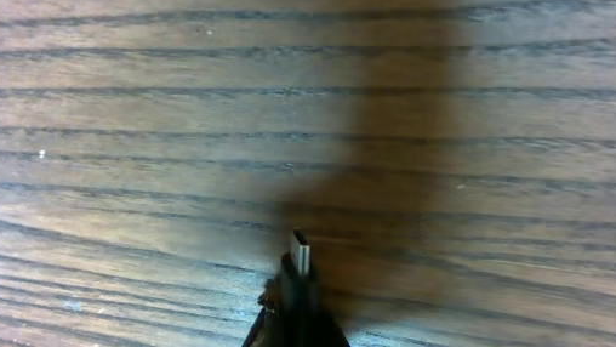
Q: From the camera, how far is the spot at column 532, row 330 (inches)?
A: approximately 3.5 inches
Q: Give me the direct distance from the spot at column 283, row 159 to the spot at column 484, row 154. In inches, please.
A: approximately 1.6 inches
Q: From the camera, how far is the spot at column 484, row 154 (inches)?
A: approximately 3.0 inches
Q: I want to know how far the spot at column 187, row 305 is from the spot at column 532, row 330. In inches, please.
A: approximately 3.3 inches
Q: which is nearer, the spot at column 187, row 305 or the spot at column 539, row 212
A: the spot at column 539, row 212
Q: I want to know how far the spot at column 255, row 57 is from the spot at column 391, row 200. In inches, please.
A: approximately 1.6 inches
Q: Find the distance between the spot at column 255, row 57 and the camera. In inches, please.
A: approximately 3.0 inches
